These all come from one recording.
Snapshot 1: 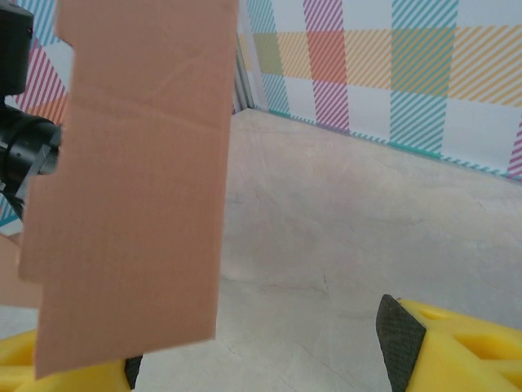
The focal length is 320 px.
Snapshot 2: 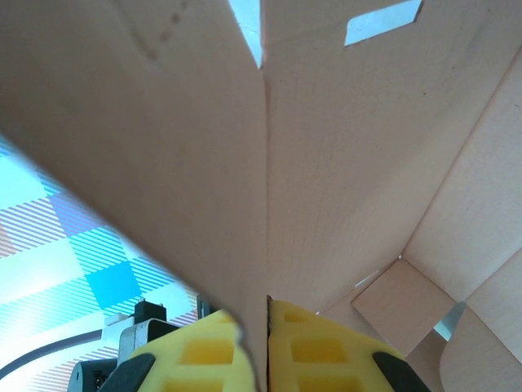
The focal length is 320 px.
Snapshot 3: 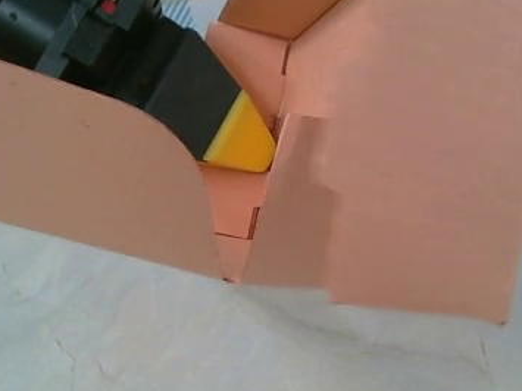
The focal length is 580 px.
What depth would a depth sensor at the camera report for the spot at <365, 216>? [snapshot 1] Estimated at 395 millimetres.
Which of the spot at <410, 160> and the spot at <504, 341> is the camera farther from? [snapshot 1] The spot at <410, 160> is farther.
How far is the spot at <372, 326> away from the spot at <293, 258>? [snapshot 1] Estimated: 112 millimetres.
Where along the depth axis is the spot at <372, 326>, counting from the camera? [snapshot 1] That's 279 millimetres.
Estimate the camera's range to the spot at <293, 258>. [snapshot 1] Its depth is about 364 millimetres.
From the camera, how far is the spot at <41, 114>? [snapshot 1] 613 millimetres.
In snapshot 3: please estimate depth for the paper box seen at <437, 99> The depth is 100 millimetres.
